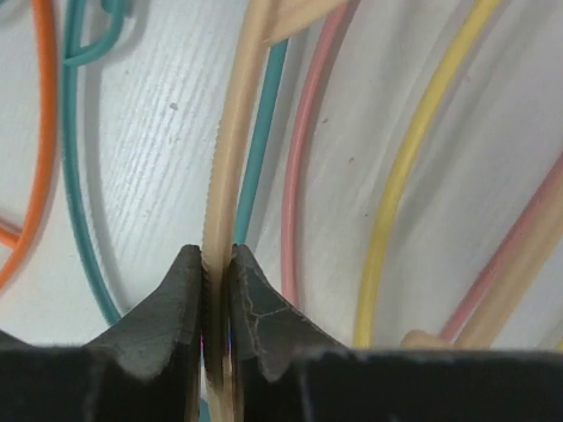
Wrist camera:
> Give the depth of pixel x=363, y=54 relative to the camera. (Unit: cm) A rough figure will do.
22 cm
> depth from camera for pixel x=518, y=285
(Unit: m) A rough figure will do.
0.24 m
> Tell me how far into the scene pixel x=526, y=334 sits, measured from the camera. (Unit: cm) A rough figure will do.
24 cm
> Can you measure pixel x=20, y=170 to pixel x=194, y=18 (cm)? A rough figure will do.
12 cm
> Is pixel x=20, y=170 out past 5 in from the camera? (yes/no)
yes
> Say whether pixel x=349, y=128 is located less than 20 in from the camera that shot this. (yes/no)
yes
